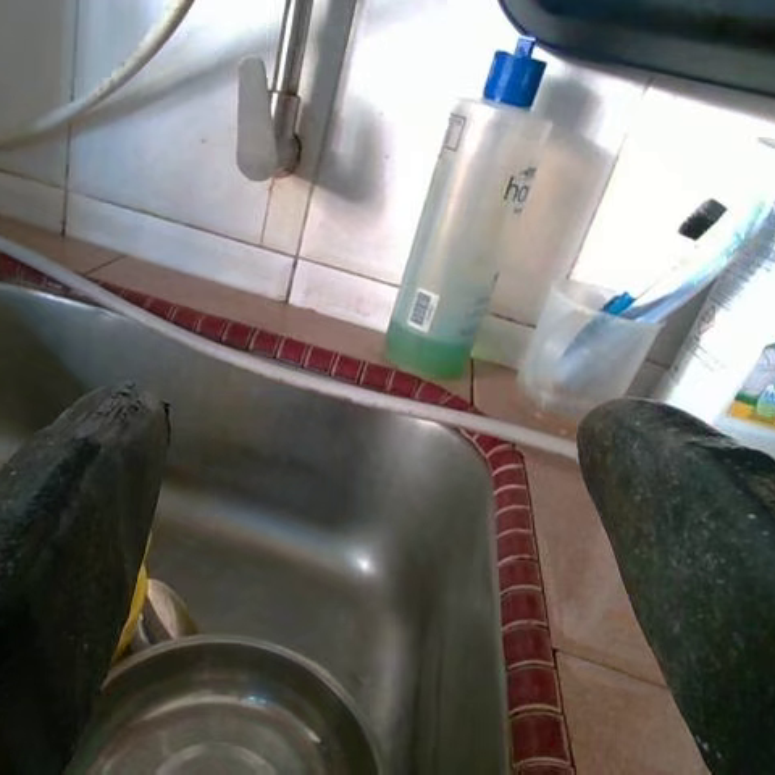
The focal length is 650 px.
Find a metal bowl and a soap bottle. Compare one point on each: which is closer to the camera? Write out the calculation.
Metal bowl: pixel (201, 703), depth ≈ 34.1 cm
Soap bottle: pixel (485, 176), depth ≈ 38.1 cm
Comparison: 34.1 < 38.1
Closer to the camera: metal bowl
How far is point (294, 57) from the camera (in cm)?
40.9
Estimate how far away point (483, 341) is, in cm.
48.1
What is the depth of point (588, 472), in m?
0.10
